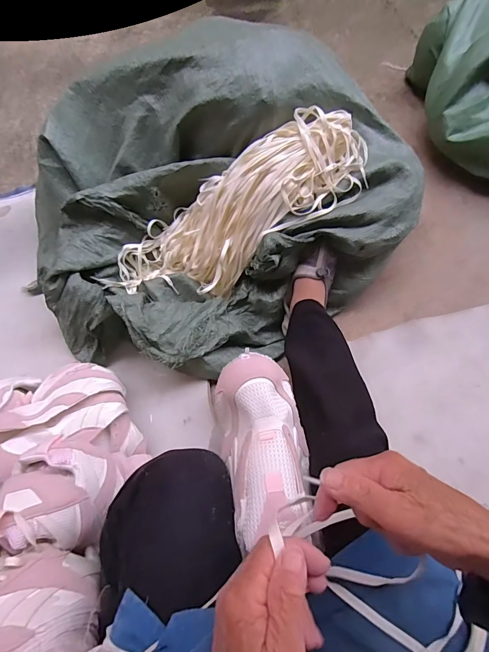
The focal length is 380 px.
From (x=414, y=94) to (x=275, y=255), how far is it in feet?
2.986

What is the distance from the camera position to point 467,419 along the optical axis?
2.517 feet

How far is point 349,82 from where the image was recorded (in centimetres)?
74.2

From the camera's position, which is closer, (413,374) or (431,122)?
(413,374)

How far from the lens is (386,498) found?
0.254 m

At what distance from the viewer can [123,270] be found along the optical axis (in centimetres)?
78.9

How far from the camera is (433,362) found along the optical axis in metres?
0.803

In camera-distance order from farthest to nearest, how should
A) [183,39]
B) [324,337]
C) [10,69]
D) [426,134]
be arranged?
[10,69], [426,134], [183,39], [324,337]

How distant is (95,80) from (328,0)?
1.246m

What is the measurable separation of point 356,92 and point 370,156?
0.134m

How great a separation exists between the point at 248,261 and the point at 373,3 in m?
1.426

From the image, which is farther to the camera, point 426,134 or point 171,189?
point 426,134

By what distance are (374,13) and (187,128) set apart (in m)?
1.249

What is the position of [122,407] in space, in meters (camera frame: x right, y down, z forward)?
(-0.212, 0.141, 0.653)

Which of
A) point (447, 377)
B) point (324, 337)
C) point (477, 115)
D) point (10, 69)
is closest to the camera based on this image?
point (324, 337)

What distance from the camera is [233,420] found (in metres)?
0.436

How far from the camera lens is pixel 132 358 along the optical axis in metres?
0.772

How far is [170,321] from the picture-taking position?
2.330 ft

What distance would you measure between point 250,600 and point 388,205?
0.691 metres

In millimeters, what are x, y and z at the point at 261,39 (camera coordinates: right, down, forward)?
(31, -508, 667)

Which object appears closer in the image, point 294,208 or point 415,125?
point 294,208

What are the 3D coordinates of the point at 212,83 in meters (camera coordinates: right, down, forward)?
(-0.057, -0.434, 0.672)

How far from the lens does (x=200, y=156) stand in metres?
0.741
